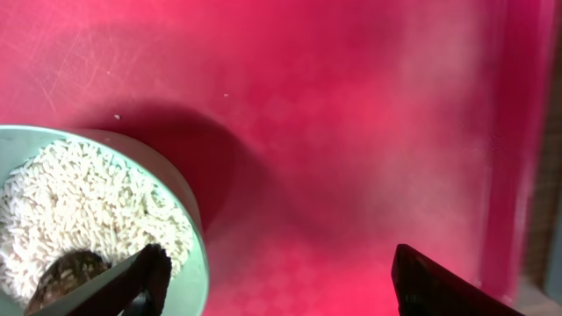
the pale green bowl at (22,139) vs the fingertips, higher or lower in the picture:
higher
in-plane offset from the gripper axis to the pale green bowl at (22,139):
left: 10.8 cm, up: 2.7 cm
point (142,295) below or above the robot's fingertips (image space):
below
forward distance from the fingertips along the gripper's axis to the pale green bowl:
3.9 cm
